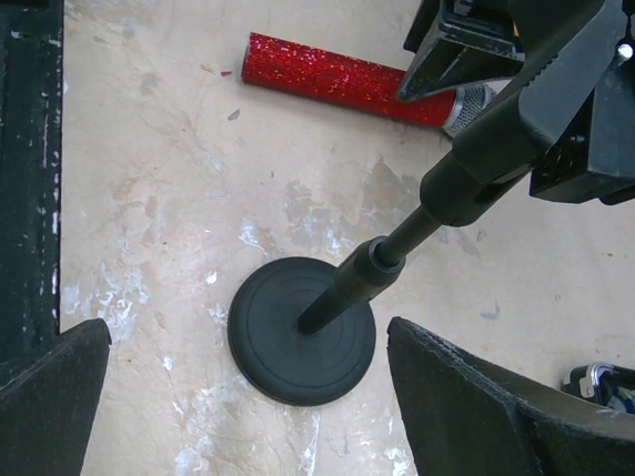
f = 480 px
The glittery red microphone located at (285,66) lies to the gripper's right.
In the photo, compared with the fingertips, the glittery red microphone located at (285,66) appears higher.
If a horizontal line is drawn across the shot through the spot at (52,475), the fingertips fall above it.
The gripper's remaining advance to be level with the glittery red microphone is 316 millimetres.
